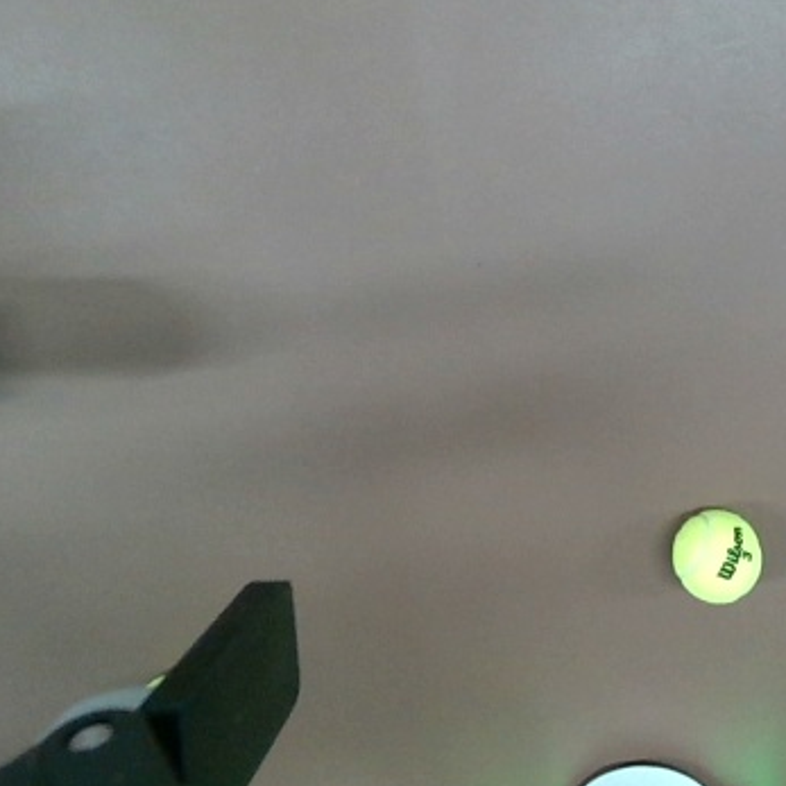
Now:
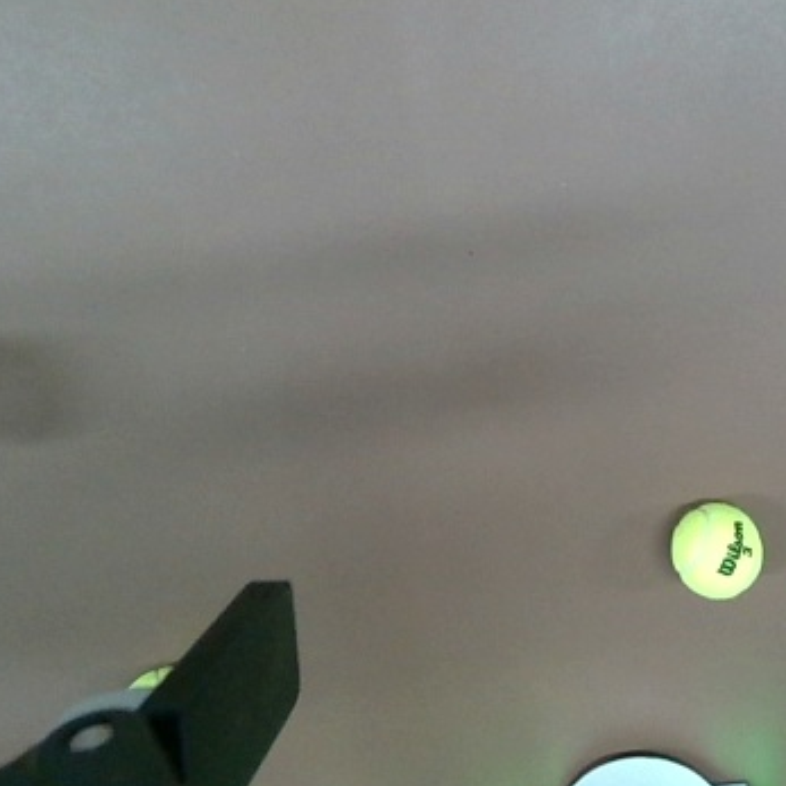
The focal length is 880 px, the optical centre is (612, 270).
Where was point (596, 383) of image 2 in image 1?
[600, 392]
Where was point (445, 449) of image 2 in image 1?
[452, 456]
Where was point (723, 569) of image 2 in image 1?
[723, 573]
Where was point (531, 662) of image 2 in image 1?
[534, 669]
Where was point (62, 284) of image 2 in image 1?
[87, 293]
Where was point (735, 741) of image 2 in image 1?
[735, 750]
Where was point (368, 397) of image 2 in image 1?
[378, 404]
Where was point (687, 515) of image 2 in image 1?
[687, 521]
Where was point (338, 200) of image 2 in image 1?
[353, 213]
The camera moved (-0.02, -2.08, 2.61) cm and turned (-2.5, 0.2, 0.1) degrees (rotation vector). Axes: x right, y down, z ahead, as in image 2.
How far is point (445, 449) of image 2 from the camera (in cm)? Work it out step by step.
Same point in image 1: (452, 456)
Lens distortion: small
With the camera's turn undone = (452, 456) rotated by (2.5, -0.2, -0.1) degrees = (450, 417)
Shift in y = 417 - 449 = -32 px
Pixels from centre = 417 - 270 = 147 px
Depth = (focal length * move down - pixels from centre * move ahead) / shift = (880 * (-2.08) - 147 * 2.61) / (-32) = (-1830.4 - 383.67) / (-32) = -2214.07 / (-32) = 69.2 cm
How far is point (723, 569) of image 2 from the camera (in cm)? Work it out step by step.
Same point in image 1: (723, 573)
Lens distortion: small
With the camera's turn undone = (723, 573) rotated by (2.5, -0.2, -0.1) degrees = (719, 530)
Shift in y = 530 - 569 = -39 px
Pixels from centre = 530 - 270 = 260 px
Depth = (focal length * move down - pixels from centre * move ahead) / shift = (880 * (-2.08) - 260 * 2.61) / (-39) = (-1830.4 - 678.6) / (-39) = -2509 / (-39) = 64.3 cm
